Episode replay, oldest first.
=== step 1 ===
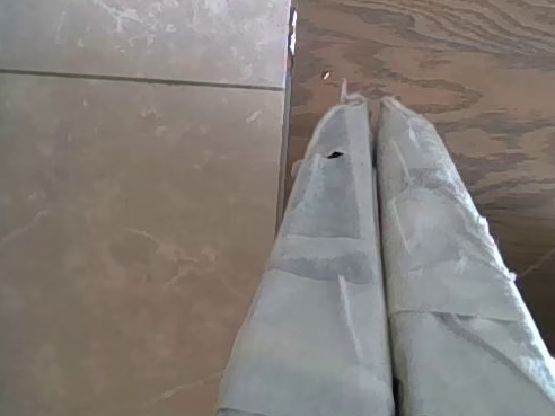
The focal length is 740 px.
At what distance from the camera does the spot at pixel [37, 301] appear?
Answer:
0.60 meters.
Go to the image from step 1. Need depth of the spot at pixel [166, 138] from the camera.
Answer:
0.58 meters.
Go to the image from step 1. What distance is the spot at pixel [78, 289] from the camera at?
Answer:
0.60 meters.
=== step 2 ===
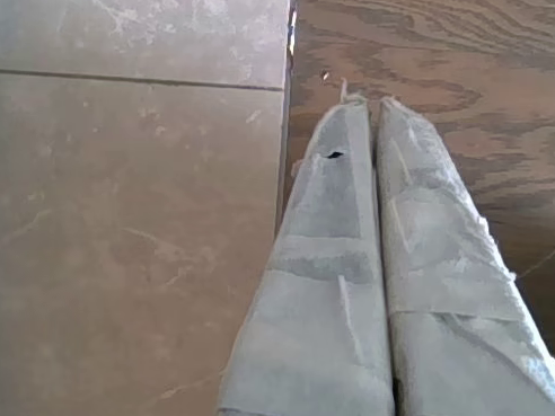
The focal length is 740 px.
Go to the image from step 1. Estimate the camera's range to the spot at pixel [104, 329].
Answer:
0.60 meters.
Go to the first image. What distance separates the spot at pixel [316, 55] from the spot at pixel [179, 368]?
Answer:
0.28 meters.
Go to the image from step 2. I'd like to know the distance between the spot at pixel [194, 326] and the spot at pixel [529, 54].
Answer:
0.35 meters.
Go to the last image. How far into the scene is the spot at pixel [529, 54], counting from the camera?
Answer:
0.56 meters.
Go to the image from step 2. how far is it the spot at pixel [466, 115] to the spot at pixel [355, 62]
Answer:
0.10 meters.
